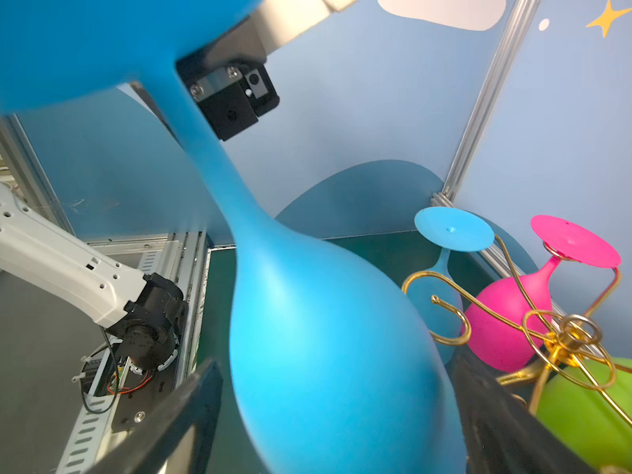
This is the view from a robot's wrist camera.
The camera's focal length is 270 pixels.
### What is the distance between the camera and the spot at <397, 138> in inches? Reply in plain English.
About 27 inches from the camera.

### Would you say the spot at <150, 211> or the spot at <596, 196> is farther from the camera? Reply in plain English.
The spot at <150, 211> is farther.

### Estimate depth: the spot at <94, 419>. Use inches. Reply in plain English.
Its depth is about 17 inches.

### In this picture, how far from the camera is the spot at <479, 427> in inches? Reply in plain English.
The camera is 3 inches from the spot at <479, 427>.

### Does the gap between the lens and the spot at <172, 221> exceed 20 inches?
Yes

